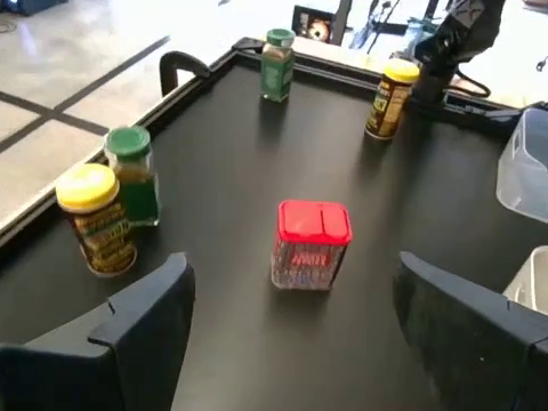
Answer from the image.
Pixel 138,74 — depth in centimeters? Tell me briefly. 235.9cm or so.
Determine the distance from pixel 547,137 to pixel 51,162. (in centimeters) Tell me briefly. Somewhere around 187.5cm.
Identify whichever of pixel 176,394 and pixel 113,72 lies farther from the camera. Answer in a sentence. That would be pixel 113,72.
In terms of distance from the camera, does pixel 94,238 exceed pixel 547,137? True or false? false
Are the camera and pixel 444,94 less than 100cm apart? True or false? true
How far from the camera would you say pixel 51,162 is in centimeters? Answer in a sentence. It's 172.1cm away.
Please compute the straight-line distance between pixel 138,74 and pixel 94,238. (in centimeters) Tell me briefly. Approximately 230.1cm.
